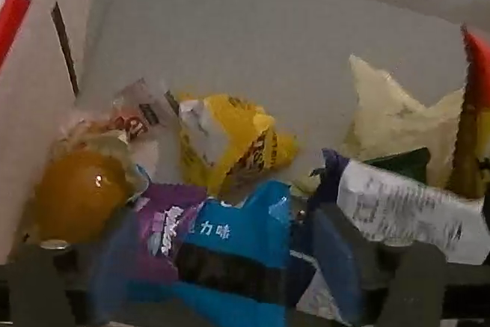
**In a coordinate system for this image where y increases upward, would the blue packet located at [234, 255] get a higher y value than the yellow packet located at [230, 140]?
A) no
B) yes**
A

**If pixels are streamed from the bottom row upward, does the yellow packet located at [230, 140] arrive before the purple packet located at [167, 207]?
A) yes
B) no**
B

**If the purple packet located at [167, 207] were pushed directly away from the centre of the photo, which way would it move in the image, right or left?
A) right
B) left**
B

